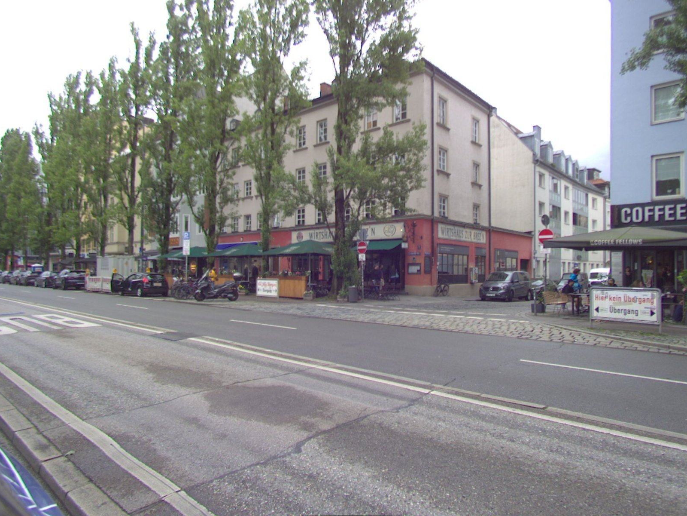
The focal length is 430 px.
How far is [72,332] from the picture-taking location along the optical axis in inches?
368

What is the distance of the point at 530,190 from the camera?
3917cm

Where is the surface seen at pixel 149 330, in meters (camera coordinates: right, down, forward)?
(-4.37, 1.59, 9.78)

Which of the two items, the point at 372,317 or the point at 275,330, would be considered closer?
the point at 275,330

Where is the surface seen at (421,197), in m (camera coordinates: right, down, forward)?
(4.73, -3.52, 25.55)

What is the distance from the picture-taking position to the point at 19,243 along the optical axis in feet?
236

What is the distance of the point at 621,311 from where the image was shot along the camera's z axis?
401 inches

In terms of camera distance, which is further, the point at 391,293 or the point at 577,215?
the point at 577,215

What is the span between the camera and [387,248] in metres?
25.7

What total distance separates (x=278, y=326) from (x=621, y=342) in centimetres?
838

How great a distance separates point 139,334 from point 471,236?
81.8 ft

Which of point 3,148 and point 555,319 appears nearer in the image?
point 555,319

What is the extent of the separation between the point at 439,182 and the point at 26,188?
6601 centimetres

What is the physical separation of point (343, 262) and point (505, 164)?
2650cm

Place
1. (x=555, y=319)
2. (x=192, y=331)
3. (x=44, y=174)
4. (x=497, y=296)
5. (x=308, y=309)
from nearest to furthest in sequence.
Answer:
1. (x=192, y=331)
2. (x=555, y=319)
3. (x=308, y=309)
4. (x=497, y=296)
5. (x=44, y=174)

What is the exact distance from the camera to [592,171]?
61.9 metres

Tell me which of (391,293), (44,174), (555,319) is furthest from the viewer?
(44,174)

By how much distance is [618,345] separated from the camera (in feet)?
28.9

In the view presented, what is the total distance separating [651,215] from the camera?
17.6 metres

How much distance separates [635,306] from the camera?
9947mm

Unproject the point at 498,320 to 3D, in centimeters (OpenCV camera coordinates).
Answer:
(465, 183, 1273)

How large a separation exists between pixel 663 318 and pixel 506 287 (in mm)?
15713

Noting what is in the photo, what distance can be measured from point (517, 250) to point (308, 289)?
22.2 m
